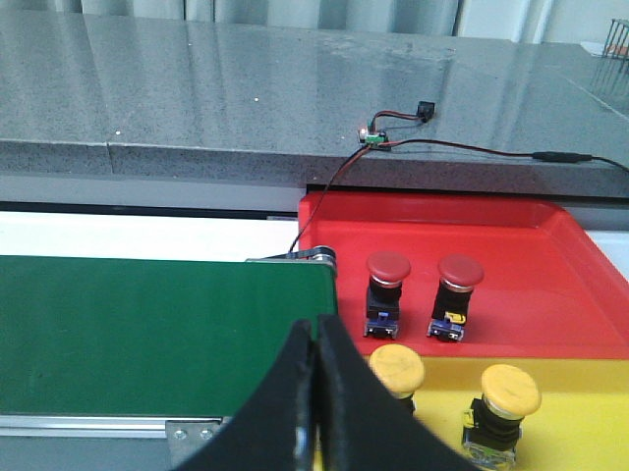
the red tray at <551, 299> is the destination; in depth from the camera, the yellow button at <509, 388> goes farther
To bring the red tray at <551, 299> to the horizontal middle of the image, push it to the left.
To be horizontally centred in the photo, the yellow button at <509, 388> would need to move left.
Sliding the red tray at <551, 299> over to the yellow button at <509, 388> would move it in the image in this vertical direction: down.
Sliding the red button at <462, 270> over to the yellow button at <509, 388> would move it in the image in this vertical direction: down.
